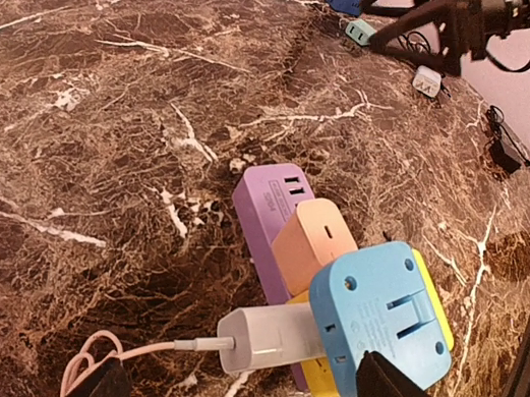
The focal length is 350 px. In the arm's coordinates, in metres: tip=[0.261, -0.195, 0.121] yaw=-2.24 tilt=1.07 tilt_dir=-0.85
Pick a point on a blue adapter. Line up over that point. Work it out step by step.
Blue adapter: at (370, 301)
Spot straight below the gripper: (185, 391)
Offset right in the image: about 0.051 m
Offset up in the image: about 0.026 m
Image right, in the arm's axes = (cos(yaw), sin(yaw)) = (cos(-2.24), sin(-2.24)) = (-0.620, -0.784)
Image up, in the arm's axes = (-sin(yaw), cos(yaw)) = (0.784, -0.620)
Move = offset right * image right + offset up * image up = 0.051 * (-0.620, -0.784) + 0.026 * (0.784, -0.620) = (-0.011, -0.056) m
Goal = tip + move = (0.261, -0.195) + (-0.011, -0.056) = (0.250, -0.251) m
Length of the move = sqrt((-0.011)^2 + (-0.056)^2) = 0.057 m
Already lined up (within 0.02 m)? 0.057 >= 0.02, so no
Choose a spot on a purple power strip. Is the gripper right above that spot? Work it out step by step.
Purple power strip: at (269, 191)
Spot straight below the gripper: (185, 391)
Offset right in the image: about 0.045 m
Offset up in the image: about 0.129 m
Image right, in the arm's axes = (cos(yaw), sin(yaw)) = (cos(-2.24), sin(-2.24)) = (-0.620, -0.784)
Image up, in the arm's axes = (-sin(yaw), cos(yaw)) = (0.784, -0.620)
Move = offset right * image right + offset up * image up = 0.045 * (-0.620, -0.784) + 0.129 * (0.784, -0.620) = (0.073, -0.115) m
Goal = tip + move = (0.261, -0.195) + (0.073, -0.115) = (0.334, -0.310) m
Length of the move = sqrt(0.073^2 + (-0.115)^2) = 0.136 m
Lined up (within 0.02 m)? 0.136 >= 0.02, so no
